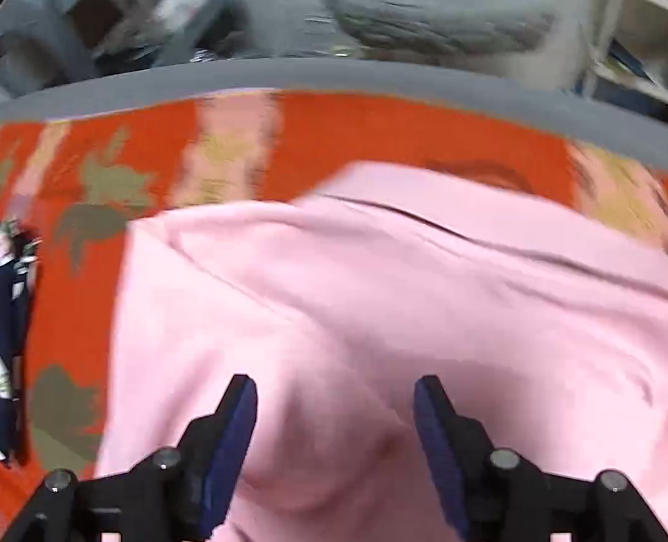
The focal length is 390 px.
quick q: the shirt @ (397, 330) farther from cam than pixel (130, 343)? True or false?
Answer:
False.
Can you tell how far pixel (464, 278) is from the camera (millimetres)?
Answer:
163mm.
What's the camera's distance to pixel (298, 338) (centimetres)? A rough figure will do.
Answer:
17cm.
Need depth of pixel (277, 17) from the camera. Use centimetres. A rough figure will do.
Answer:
93cm.
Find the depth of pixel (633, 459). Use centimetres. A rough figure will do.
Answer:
12cm.
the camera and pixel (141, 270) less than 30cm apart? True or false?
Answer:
True.
